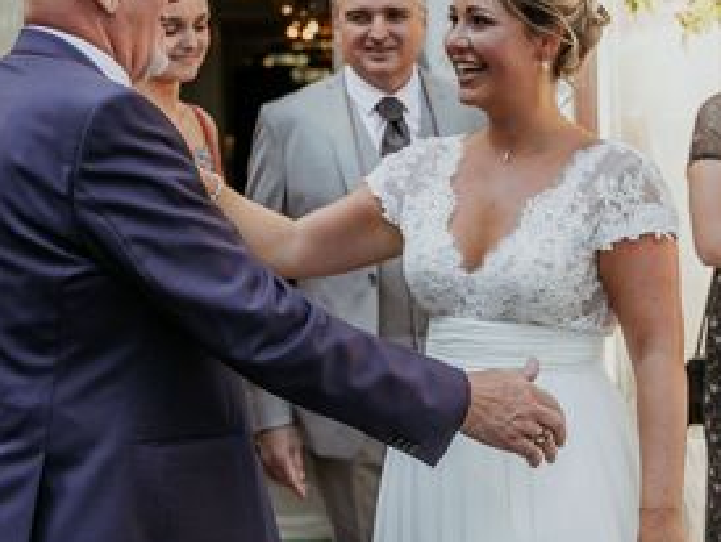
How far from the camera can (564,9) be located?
12.1 ft

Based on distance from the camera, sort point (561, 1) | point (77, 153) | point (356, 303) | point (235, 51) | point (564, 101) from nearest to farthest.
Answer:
point (77, 153) → point (561, 1) → point (356, 303) → point (564, 101) → point (235, 51)

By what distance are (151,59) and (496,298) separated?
0.90 meters

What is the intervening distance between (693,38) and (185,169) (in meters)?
4.12

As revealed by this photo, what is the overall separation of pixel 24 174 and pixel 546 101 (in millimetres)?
1262

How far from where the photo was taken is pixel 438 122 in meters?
5.10

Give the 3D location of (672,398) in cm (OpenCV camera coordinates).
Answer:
(63, 26, 363)

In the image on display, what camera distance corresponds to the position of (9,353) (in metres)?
3.03

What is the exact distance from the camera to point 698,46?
22.4 ft

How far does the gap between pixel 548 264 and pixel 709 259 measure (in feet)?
4.26

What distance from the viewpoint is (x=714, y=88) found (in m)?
6.83

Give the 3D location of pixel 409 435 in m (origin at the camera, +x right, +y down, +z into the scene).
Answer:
(0.08, 0.29, 3.15)

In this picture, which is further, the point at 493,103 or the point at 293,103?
the point at 293,103

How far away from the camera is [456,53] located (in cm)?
369

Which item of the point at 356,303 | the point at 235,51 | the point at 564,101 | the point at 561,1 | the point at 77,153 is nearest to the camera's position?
the point at 77,153

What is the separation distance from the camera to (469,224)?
377 centimetres

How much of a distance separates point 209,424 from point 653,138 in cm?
415

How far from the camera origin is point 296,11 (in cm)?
1229

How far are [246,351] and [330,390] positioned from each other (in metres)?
0.18

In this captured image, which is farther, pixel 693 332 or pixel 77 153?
pixel 693 332

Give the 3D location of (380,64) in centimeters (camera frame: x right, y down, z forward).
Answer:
(6, -57, 504)

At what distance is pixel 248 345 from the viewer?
3.00m

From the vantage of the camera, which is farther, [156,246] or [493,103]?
[493,103]
